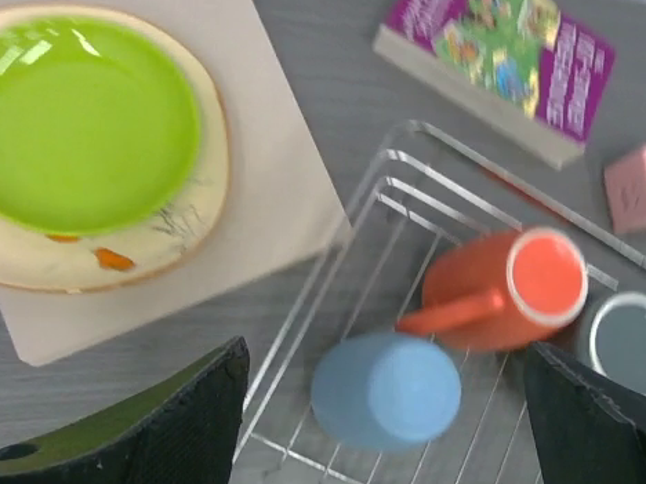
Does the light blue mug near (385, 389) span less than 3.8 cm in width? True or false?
false
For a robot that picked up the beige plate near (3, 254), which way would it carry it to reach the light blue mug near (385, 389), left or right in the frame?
right
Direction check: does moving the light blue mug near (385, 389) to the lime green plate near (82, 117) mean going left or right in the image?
left
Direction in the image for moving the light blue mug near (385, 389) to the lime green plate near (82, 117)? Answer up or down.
up
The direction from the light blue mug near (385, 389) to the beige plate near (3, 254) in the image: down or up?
up
